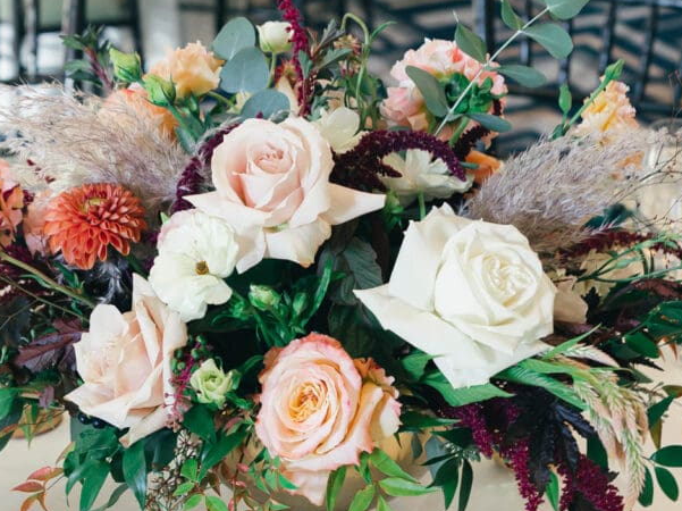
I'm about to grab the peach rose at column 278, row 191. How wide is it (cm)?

Roughly 10.8 centimetres.

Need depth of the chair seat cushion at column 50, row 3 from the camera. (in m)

3.937 metres.

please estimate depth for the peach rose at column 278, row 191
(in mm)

Somewhere near 1325 millimetres.

